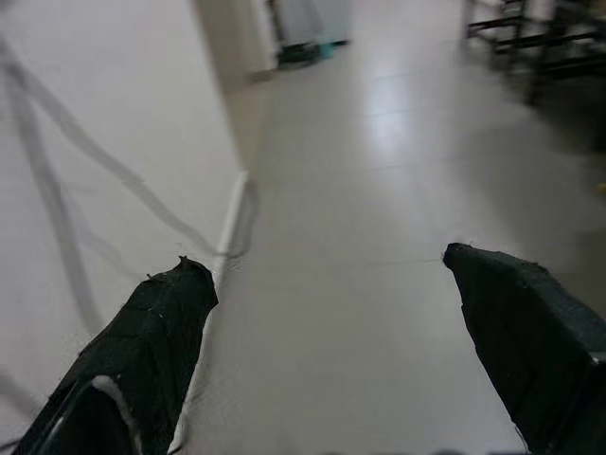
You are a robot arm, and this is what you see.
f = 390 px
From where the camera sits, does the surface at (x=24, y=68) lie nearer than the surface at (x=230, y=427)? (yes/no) yes
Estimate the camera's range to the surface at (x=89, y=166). Roughly 55.0 cm from the viewpoint.
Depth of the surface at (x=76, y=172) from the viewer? The surface at (x=76, y=172) sits about 51.9 cm away.
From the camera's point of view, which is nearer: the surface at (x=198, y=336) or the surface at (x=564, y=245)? The nearer one is the surface at (x=198, y=336).
